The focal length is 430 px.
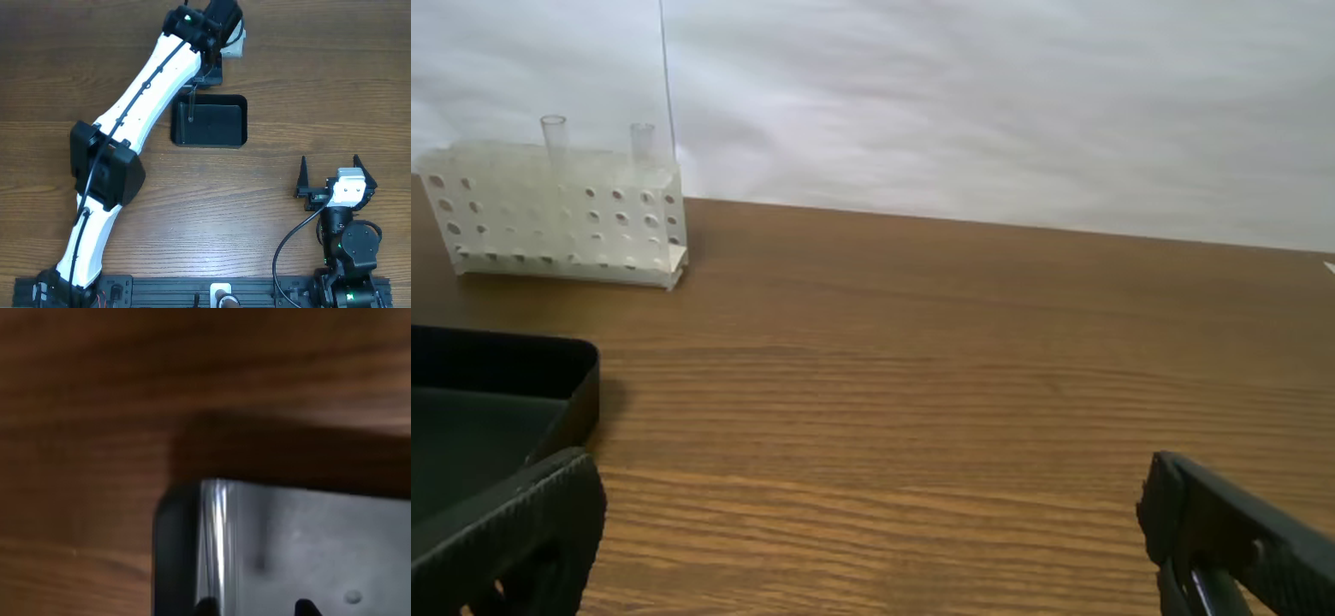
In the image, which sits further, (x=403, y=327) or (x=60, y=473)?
(x=60, y=473)

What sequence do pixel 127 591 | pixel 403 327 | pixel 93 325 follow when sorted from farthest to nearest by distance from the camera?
pixel 127 591 → pixel 93 325 → pixel 403 327

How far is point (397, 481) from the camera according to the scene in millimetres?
202

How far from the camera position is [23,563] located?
0.26m

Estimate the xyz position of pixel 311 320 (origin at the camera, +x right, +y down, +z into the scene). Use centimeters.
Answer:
(5.0, -6.7, 19.9)

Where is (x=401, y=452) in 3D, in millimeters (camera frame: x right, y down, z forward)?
(95, -5, 200)

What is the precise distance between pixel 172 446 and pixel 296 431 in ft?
0.21

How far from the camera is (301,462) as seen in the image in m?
0.21

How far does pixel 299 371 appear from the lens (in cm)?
20.4

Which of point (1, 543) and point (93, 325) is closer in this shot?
point (93, 325)

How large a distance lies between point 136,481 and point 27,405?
69 mm

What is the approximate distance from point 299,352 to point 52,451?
138 mm

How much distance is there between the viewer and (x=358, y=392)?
200mm

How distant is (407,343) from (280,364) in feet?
0.20

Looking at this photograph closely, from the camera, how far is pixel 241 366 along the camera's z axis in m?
0.21

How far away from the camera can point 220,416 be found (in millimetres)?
215

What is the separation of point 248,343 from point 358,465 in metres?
0.08

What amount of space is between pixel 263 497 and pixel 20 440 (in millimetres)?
132

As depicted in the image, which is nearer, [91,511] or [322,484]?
[322,484]

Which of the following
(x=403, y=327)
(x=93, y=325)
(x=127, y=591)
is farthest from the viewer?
(x=127, y=591)

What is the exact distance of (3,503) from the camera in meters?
0.25

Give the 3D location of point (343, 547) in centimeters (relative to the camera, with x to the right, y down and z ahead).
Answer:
(7.0, 4.3, 21.2)

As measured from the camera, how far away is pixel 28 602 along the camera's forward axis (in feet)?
0.85
